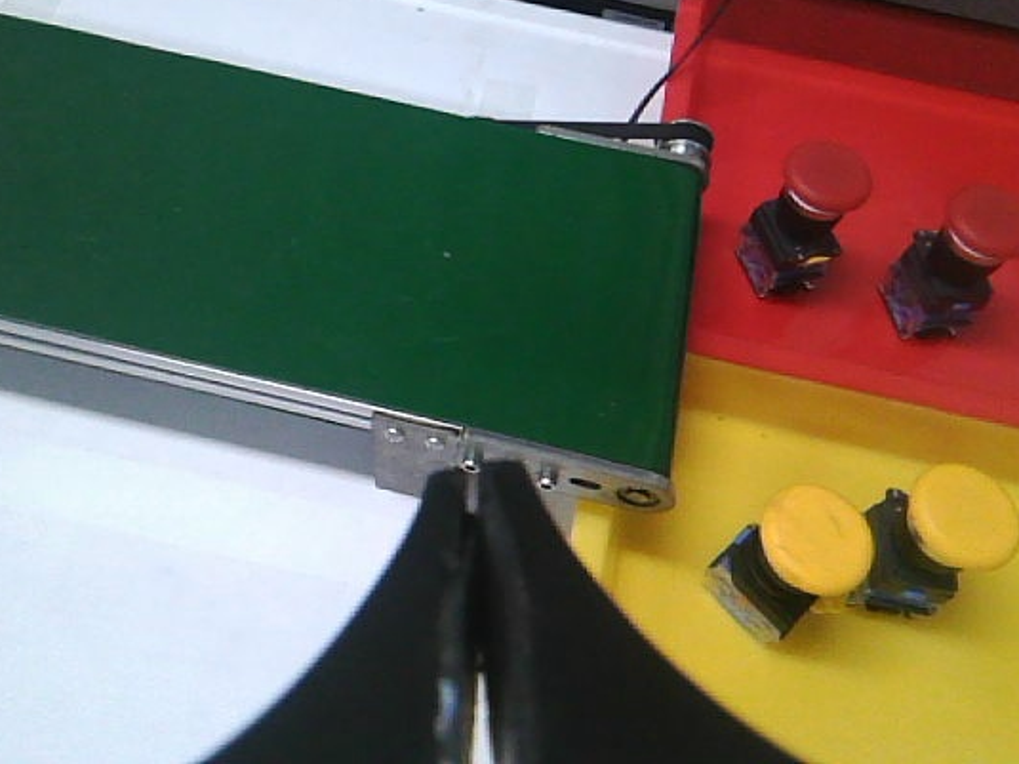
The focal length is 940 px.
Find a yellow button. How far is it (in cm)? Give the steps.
Position in the image: (814, 536)
Edge pixels: (793, 585), (838, 495)
Apparent span = √((838 − 793)² + (585 − 495)²) = 101 px
Physical span ≈ 3.6 cm
Depth = focal length × physical span ÷ apparent span = 940 × 3.6 ÷ 101 = 33.5 cm
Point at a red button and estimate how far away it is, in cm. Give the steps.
Position in the image: (827, 178)
Edge pixels: (785, 179), (871, 179)
Apparent span = 871 − 785 = 86 px
Physical span ≈ 3.7 cm
Depth = focal length × physical span ÷ apparent span = 940 × 3.7 ÷ 86 = 40.4 cm
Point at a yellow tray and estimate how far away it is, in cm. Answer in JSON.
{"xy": [976, 683], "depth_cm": 36.9}
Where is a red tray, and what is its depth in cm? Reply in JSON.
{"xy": [951, 105], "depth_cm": 54.2}
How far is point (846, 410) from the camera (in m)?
0.412
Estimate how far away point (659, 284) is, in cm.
38.1
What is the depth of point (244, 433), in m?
0.411
